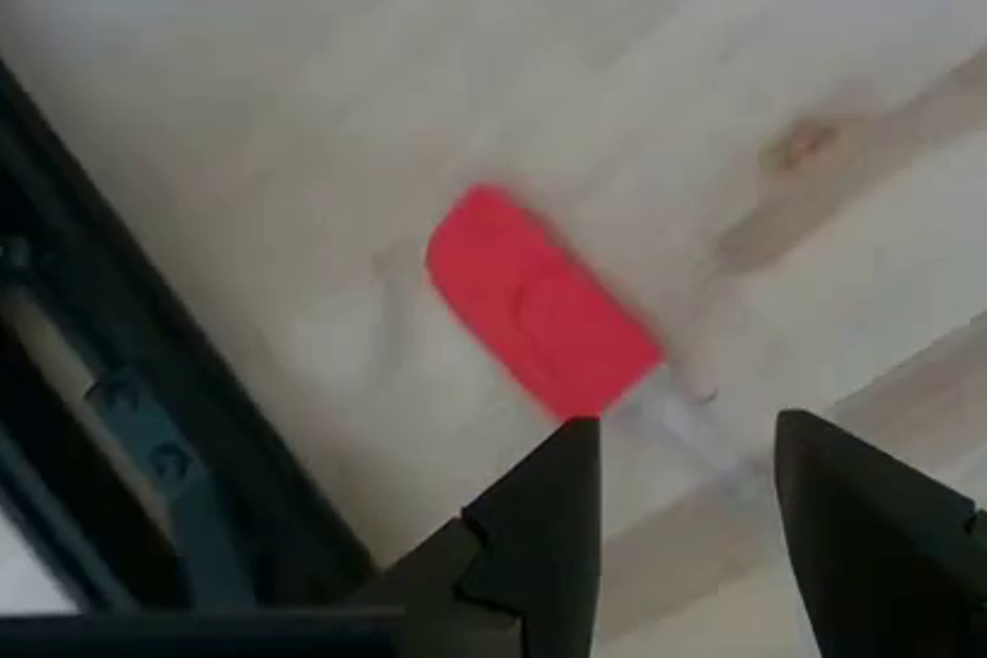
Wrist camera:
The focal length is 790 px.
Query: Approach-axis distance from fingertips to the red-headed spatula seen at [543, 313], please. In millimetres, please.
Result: 99 mm or so.
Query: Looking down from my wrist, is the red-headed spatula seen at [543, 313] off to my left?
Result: Yep.
